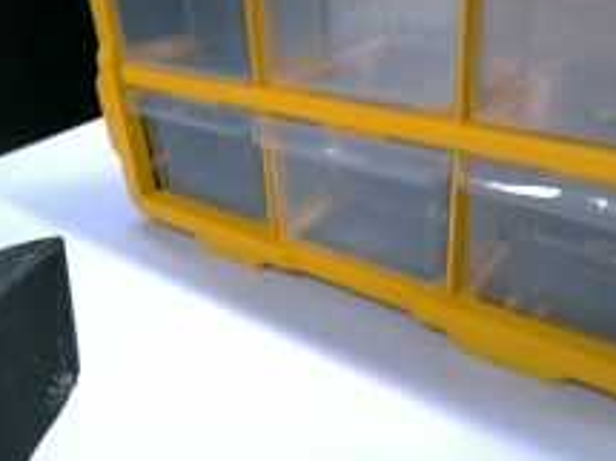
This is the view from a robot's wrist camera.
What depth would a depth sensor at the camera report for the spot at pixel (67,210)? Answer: 50.4 cm
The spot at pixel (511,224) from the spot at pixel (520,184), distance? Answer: 2.8 cm
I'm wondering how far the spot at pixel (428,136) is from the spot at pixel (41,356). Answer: 23.0 cm
